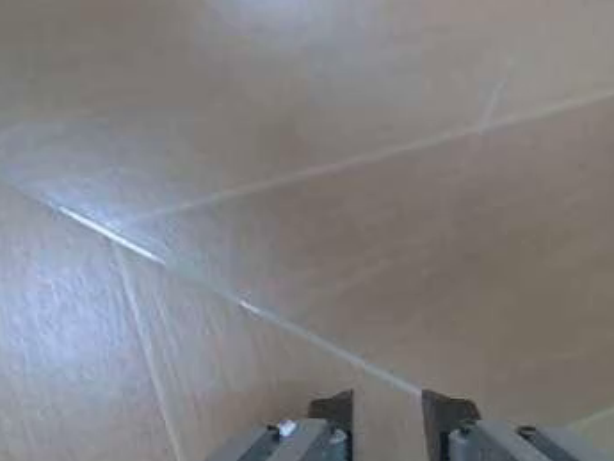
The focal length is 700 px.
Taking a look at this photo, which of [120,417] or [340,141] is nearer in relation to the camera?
[120,417]

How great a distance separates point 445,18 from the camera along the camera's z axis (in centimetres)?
32.4

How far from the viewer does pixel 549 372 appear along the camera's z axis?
303mm

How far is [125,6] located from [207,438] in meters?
0.179

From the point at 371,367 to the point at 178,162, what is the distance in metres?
0.116

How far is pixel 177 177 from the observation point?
289mm

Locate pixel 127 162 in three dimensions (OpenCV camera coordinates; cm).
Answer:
(-7.1, -2.7, 28.6)

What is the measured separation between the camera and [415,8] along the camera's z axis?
0.322 meters

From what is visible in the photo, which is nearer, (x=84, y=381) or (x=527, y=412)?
(x=84, y=381)

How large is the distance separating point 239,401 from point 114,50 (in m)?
0.151

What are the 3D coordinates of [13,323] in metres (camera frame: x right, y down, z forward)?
(-0.109, 0.035, 0.268)

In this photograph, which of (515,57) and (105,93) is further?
(515,57)

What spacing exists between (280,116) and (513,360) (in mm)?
147

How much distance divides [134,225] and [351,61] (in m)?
0.118

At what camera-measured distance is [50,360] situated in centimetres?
26.8

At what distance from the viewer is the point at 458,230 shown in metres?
0.307

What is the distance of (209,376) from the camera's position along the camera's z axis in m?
0.277

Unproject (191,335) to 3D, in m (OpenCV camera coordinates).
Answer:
(-0.045, 0.042, 0.278)

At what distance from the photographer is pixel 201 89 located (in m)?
0.296

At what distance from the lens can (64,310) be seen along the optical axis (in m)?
0.272

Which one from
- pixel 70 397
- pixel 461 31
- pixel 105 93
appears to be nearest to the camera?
pixel 70 397

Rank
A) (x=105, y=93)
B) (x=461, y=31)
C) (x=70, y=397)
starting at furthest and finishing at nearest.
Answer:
(x=461, y=31) > (x=105, y=93) > (x=70, y=397)
